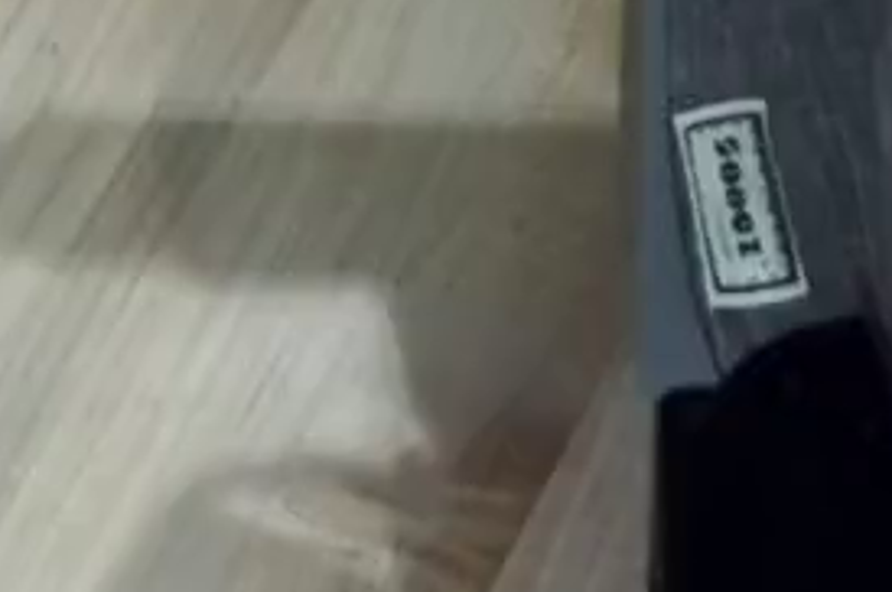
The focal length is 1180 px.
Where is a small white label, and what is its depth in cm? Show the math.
Pixel: (753, 271)
Opposite edges: (720, 106), (759, 304)
Apparent span = sqrt((759 - 720)^2 + (304 - 106)^2) = 202 px
Actual span ≈ 3.4 cm
Depth = focal length * actual span / apparent span = 1180 * 3.4 / 202 = 19.9 cm
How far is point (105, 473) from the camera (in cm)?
22.9
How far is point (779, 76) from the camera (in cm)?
19.3
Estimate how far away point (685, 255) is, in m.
0.205
